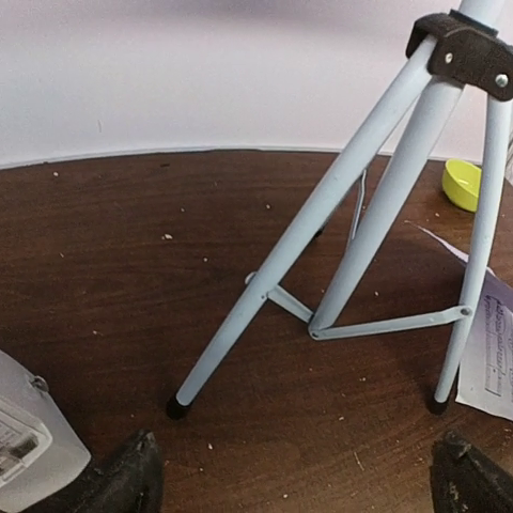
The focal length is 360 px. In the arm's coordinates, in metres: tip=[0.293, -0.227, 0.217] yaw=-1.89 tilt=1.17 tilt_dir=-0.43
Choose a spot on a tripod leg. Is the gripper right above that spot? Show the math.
Tripod leg: at (439, 98)
Spot straight below the gripper: (233, 501)
Error right in the image ≈ 0.059 m
Error up in the image ≈ 0.145 m
Image right, in the arm's axes = (cos(yaw), sin(yaw)) = (cos(-1.89), sin(-1.89)) = (-0.314, -0.949)
Image up, in the arm's axes = (-sin(yaw), cos(yaw)) = (0.949, -0.314)
Move = error right · image right + error up · image up = 0.059 · (-0.314, -0.949) + 0.145 · (0.949, -0.314) = (0.119, -0.102) m
New position = tip + move = (0.293, -0.227) + (0.119, -0.102) = (0.412, -0.329) m
Distance to move = √(0.119² + (-0.102)²) = 0.157 m
Lined up (within 0.02 m)? 0.157 ≥ 0.02, so no
